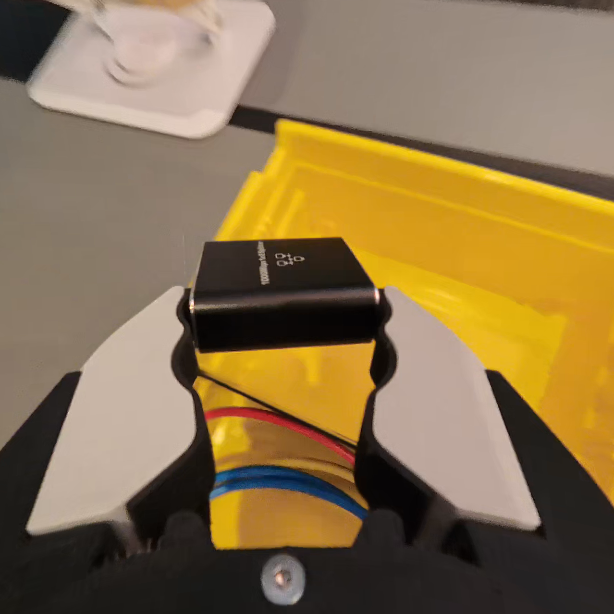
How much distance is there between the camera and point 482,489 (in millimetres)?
66

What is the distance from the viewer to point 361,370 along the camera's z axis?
0.269m

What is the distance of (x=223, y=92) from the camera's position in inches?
14.06

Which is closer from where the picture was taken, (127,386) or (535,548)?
(535,548)

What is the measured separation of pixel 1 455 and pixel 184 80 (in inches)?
15.38

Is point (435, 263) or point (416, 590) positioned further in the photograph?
point (435, 263)

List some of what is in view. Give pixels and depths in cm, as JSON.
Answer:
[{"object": "small black metal box", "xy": [282, 292], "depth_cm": 11.5}, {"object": "yellow plastic bin", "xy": [527, 247], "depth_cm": 22.1}]

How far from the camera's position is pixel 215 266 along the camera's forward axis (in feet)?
0.425

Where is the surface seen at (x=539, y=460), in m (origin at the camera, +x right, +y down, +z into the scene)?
(0.042, 0.028, 0.071)

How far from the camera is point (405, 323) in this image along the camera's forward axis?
0.108 m

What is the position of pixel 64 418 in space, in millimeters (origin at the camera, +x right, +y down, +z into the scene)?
(-49, 22, 76)

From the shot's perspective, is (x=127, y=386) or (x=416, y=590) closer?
(x=416, y=590)

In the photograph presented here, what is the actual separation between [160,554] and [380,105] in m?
0.361

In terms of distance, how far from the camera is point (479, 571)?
0.171 ft

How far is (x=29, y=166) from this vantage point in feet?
1.191

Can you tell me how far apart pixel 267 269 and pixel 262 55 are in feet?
1.097

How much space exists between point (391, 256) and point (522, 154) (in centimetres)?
13.2

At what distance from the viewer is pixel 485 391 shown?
8.6cm
